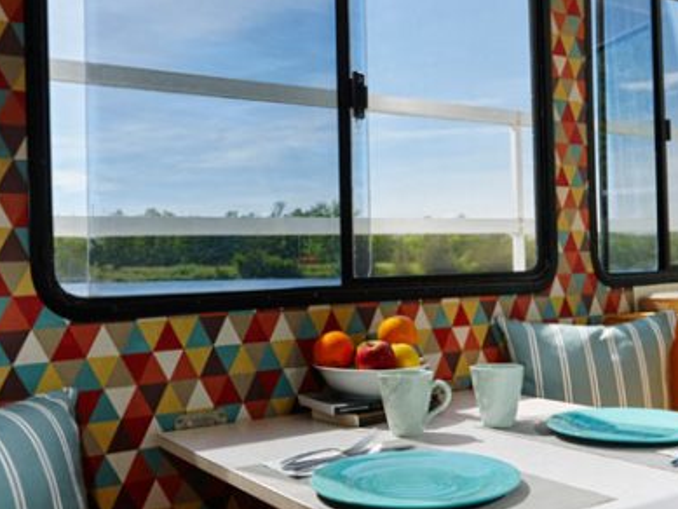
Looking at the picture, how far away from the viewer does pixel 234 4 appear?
222 cm

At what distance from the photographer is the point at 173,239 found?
2.12 m

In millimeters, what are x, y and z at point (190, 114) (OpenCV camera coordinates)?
(-361, -346, 2165)

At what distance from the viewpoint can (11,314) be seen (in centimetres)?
184

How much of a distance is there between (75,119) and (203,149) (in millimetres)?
323

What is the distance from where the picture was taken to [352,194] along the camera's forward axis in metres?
2.37

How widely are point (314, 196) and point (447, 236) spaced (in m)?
0.55

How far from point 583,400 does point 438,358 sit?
1.39ft

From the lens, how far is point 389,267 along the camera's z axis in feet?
8.24

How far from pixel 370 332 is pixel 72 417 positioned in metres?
0.86

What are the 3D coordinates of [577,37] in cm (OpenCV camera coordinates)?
(81, -73, 289)

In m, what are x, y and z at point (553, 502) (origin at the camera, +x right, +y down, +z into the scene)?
(0.32, 0.37, 1.28)

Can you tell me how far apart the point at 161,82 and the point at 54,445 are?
2.97ft

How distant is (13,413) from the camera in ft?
5.41

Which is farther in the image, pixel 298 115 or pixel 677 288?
pixel 677 288

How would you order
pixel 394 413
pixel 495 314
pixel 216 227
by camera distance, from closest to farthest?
pixel 394 413 < pixel 216 227 < pixel 495 314

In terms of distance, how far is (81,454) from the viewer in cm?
188

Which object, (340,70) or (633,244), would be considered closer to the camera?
(340,70)

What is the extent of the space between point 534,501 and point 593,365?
1262 mm

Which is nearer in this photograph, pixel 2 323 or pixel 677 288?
pixel 2 323

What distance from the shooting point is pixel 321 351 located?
209cm

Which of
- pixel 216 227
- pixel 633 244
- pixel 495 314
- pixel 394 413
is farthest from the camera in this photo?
pixel 633 244

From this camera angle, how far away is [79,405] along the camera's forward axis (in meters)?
1.91
